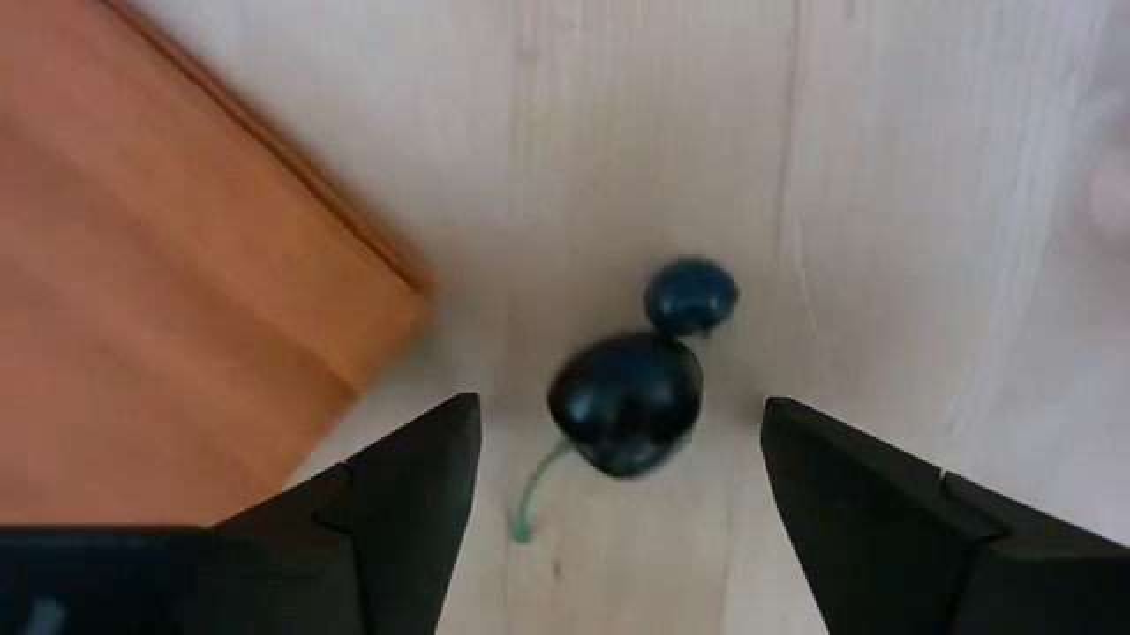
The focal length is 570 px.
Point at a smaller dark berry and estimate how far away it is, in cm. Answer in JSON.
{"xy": [691, 295], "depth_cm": 10.0}
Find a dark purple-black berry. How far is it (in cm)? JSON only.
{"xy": [625, 404], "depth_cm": 9.9}
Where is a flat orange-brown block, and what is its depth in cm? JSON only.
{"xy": [159, 265], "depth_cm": 10.2}
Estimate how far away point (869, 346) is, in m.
0.113
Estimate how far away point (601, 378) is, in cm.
10.1
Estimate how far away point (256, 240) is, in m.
0.101
